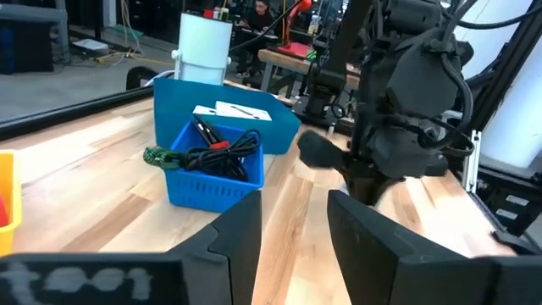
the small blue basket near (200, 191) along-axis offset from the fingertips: 17.9 cm
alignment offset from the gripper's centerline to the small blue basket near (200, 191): left by 9.2 cm / down by 8.8 cm
